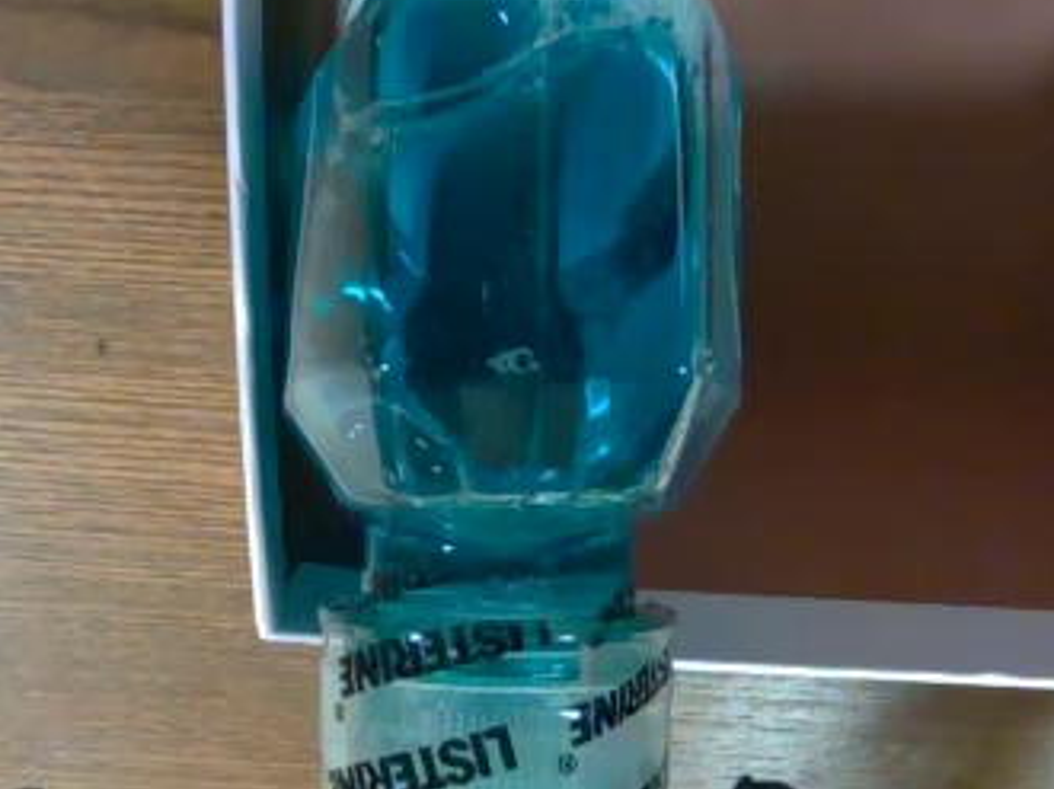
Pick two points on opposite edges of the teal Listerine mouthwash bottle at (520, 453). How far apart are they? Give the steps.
True span: about 3.1 cm
Endpoints: (317, 453), (701, 453)
Span in the image = 701 - 317 = 384 px
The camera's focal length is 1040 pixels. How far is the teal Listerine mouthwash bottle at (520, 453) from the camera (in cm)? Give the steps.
Depth = focal length * true span / span in the image = 1040 * 3.1 / 384 = 8.4 cm
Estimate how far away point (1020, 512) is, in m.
0.15
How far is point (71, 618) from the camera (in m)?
0.23
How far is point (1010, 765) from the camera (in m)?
0.24
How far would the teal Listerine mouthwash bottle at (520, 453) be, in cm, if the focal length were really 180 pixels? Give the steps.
Depth = focal length * true span / span in the image = 180 * 3.1 / 384 = 1.5 cm
